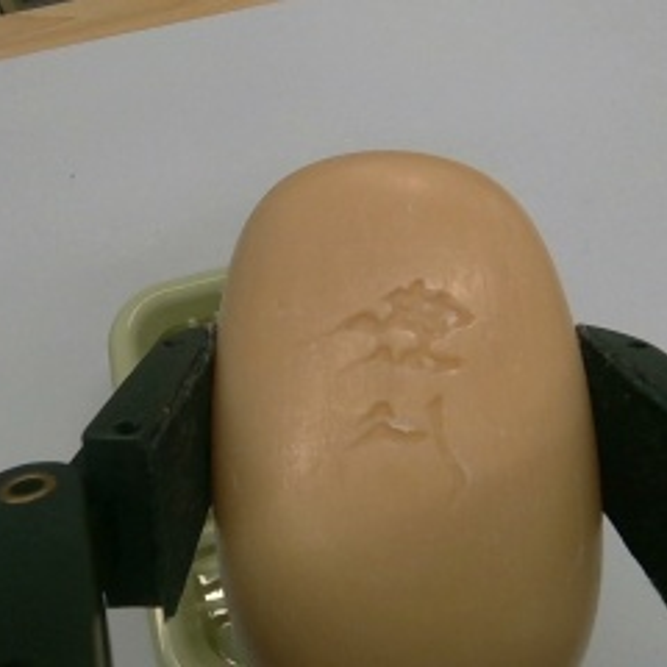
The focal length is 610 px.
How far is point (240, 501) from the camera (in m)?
0.078
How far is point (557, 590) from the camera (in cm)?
7.5
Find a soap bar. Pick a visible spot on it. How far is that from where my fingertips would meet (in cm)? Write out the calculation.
Where the fingertips would meet: pixel (385, 373), depth ≈ 11.4 cm
Soap bar: pixel (404, 479), depth ≈ 7.3 cm
Forward = object depth − fingertip depth = 7.3 − 11.4 = -4.1 cm
Right of the fingertips ≈ -0.1 cm
Down from the fingertips ≈ 1.0 cm
Total distance = √(forward² + right² + down²) = √((-4.1)² + (-0.1)² + 1.0²) = 4.2 cm
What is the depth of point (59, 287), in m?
0.227
